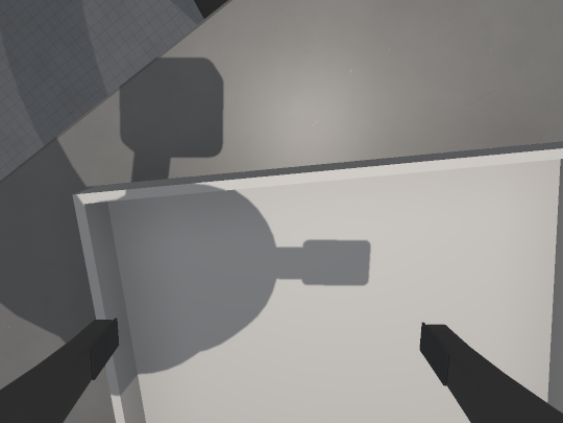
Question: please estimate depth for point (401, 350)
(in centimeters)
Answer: 27.8 cm

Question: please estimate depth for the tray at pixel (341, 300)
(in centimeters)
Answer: 26.9 cm

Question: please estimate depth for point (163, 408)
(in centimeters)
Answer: 28.0 cm

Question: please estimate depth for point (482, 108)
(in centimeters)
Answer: 25.0 cm

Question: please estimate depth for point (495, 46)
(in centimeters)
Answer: 24.3 cm

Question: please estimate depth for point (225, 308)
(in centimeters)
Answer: 26.6 cm

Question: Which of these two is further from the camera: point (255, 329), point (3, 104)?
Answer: Point (3, 104)

